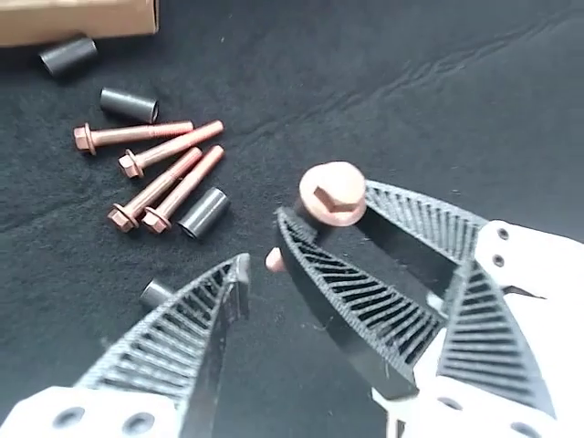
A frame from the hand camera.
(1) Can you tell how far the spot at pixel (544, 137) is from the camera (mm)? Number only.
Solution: 346
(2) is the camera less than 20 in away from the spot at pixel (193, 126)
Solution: yes
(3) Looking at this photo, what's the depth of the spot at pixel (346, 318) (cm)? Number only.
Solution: 10.6
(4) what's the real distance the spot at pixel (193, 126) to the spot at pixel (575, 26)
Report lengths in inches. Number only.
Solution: 14.2
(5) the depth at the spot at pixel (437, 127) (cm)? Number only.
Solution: 32.8
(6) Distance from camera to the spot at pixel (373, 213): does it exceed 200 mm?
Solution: no
